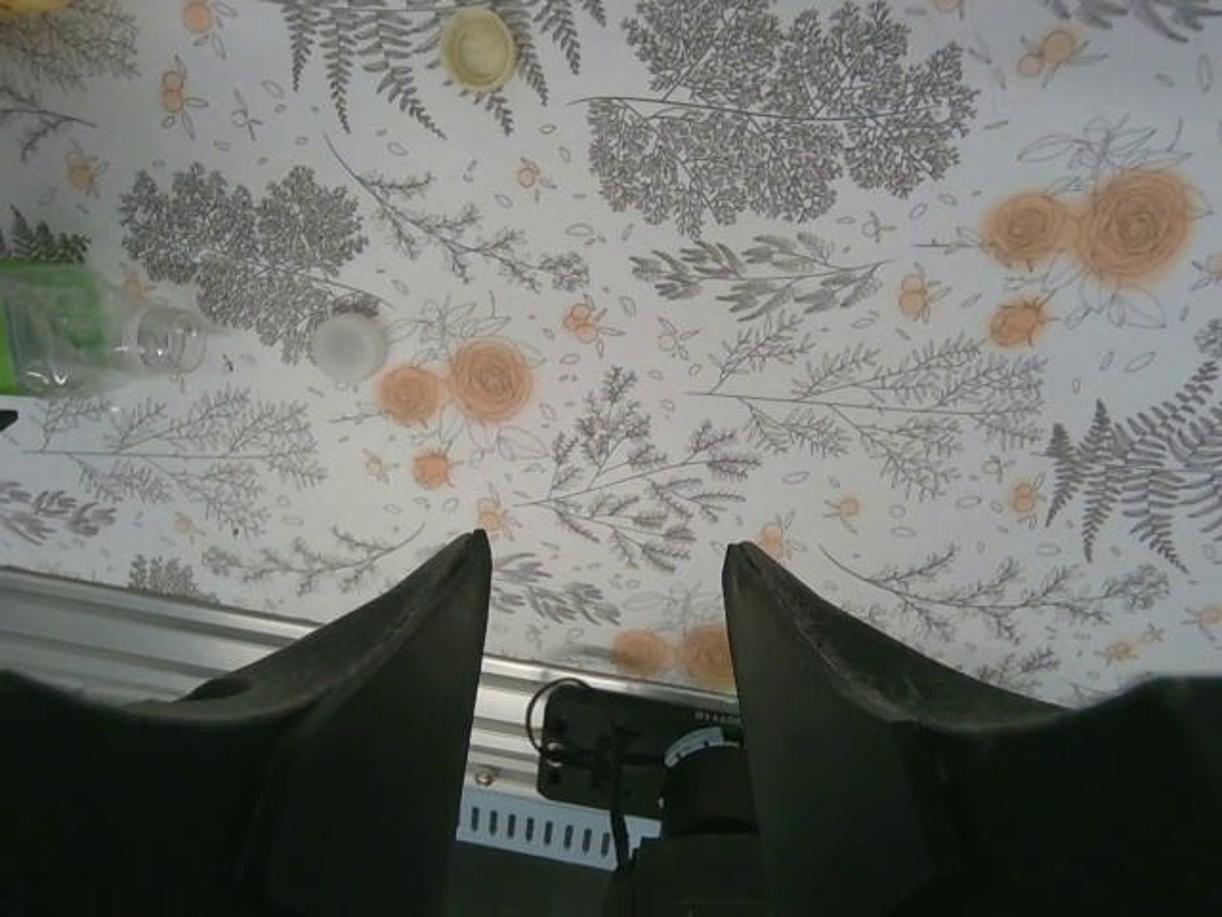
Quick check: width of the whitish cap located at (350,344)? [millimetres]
About 33 millimetres, judging by the image.
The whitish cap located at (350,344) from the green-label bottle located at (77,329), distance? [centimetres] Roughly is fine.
The distance is about 12 centimetres.
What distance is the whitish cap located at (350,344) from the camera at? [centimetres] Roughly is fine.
It's roughly 36 centimetres from the lens.
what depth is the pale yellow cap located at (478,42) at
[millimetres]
Somewhere near 311 millimetres.
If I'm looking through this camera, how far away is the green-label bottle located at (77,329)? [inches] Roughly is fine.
It's 14 inches away.
